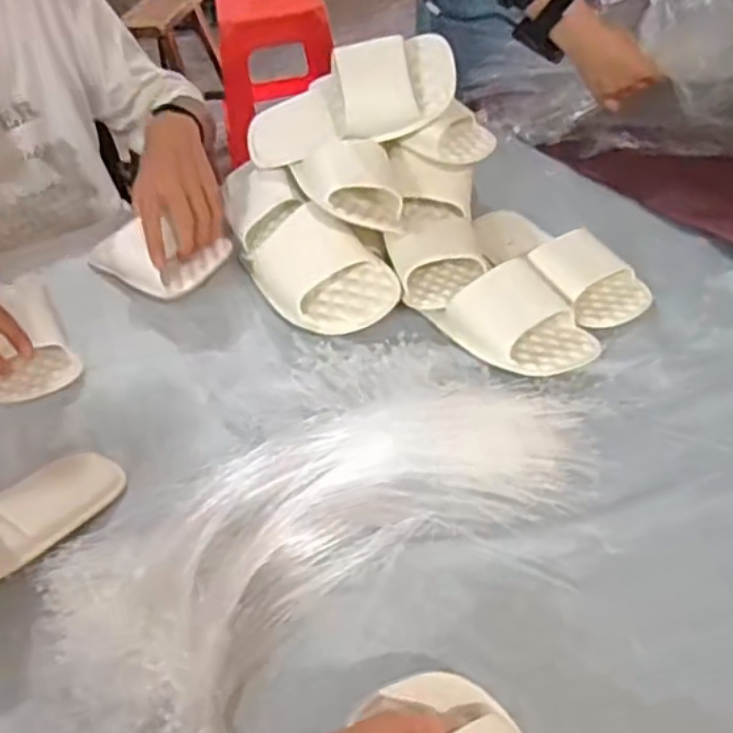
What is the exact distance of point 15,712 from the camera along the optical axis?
0.51 metres

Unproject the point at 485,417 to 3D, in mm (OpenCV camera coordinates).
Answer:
(99, 42, 648)

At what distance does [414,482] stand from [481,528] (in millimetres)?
64

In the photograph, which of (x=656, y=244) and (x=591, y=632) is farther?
(x=656, y=244)

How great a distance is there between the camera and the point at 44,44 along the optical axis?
3.257 ft

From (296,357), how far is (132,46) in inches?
22.66

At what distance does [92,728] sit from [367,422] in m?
0.30

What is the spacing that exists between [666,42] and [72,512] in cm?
89.8

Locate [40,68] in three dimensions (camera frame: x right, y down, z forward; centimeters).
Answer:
(-42.2, -38.5, 100.6)

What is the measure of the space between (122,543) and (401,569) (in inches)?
8.27

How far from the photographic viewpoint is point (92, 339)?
0.81 meters

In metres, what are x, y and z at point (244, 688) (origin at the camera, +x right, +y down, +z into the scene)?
(-0.079, 0.208, 0.503)

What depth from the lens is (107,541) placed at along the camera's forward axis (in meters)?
0.59

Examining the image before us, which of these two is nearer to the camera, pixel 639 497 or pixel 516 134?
pixel 639 497

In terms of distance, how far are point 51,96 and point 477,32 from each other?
64.3 centimetres

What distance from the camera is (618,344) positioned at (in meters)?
0.73

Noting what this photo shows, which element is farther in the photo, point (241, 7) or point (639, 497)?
point (241, 7)

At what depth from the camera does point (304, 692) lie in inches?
19.93

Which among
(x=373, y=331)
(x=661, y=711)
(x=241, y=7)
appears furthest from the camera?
(x=241, y=7)

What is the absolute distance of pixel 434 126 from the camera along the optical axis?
33.27 inches

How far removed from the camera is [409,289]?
31.13 inches

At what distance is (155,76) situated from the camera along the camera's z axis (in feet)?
3.40

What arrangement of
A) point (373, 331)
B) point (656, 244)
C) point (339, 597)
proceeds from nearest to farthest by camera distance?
point (339, 597), point (373, 331), point (656, 244)
